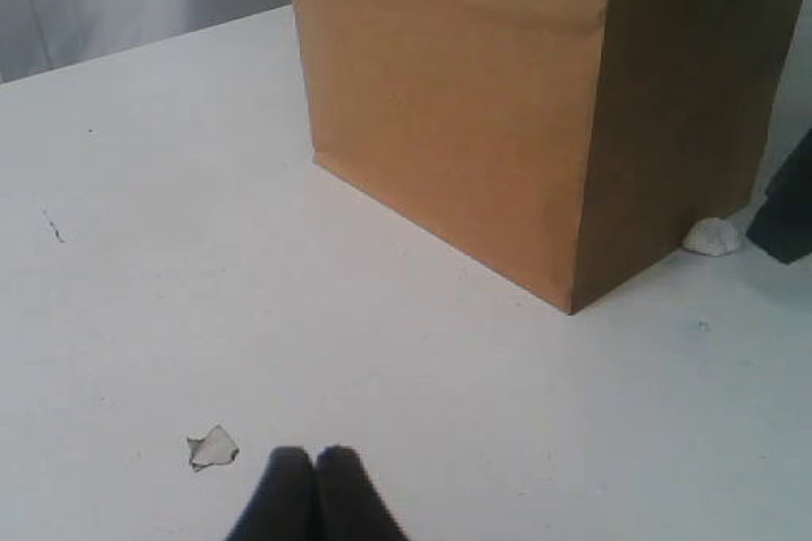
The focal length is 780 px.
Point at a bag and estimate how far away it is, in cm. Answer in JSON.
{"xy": [552, 108], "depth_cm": 31.0}
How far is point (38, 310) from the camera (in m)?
0.417
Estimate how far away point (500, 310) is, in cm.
37.2
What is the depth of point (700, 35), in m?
0.308
